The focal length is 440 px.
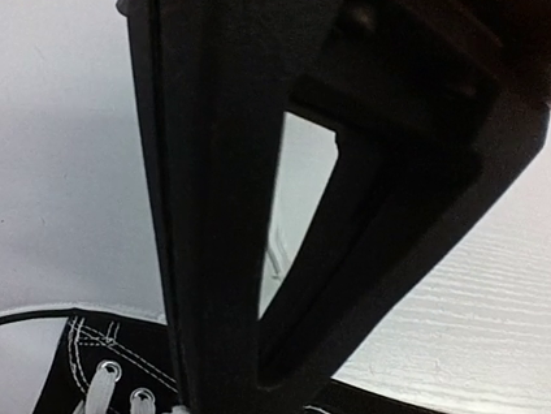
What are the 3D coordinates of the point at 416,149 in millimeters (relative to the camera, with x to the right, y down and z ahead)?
(23, -10, 71)

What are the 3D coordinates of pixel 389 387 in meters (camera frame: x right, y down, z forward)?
(0.054, 0.082, 0.189)

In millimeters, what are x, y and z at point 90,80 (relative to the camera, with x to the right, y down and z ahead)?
(-119, -83, 263)

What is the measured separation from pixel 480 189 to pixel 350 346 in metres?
0.03

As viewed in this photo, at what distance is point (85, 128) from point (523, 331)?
273 millimetres

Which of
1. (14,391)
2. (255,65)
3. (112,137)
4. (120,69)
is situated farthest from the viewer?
(120,69)

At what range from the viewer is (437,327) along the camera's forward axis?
0.669ft

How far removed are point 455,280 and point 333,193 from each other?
156 millimetres

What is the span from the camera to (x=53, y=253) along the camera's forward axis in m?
0.21

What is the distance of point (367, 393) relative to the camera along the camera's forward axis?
6.27 inches

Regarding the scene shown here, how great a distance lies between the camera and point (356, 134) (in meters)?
0.08

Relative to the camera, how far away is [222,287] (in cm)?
5.6

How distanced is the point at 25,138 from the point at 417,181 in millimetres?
244

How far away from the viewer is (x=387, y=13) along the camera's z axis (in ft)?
0.16

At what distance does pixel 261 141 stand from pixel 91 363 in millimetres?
140

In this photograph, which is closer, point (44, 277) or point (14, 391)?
point (14, 391)

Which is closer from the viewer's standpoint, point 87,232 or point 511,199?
point 87,232

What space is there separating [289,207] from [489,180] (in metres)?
0.17

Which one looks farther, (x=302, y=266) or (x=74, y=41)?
(x=74, y=41)

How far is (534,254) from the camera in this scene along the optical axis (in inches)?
8.91

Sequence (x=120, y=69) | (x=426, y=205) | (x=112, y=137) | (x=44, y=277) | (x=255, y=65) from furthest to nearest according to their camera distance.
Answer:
(x=120, y=69) → (x=112, y=137) → (x=44, y=277) → (x=426, y=205) → (x=255, y=65)

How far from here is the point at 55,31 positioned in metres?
0.28

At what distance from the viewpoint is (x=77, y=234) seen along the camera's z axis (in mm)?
212
